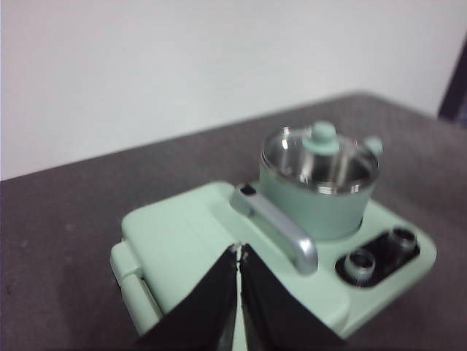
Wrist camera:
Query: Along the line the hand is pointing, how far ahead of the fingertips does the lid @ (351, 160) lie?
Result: About 35.8 cm, forward only.
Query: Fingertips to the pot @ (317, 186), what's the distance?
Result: About 28.8 cm.
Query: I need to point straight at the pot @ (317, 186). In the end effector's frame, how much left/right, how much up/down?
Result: You'd move 9.2 cm right and 8.0 cm down.
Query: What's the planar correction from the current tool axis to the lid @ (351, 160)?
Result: Shift 16.3 cm right and 7.8 cm down.
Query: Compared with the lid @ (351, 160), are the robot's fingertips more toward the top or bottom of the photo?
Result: The robot's fingertips are nearer the bottom of the photo than the lid @ (351, 160).
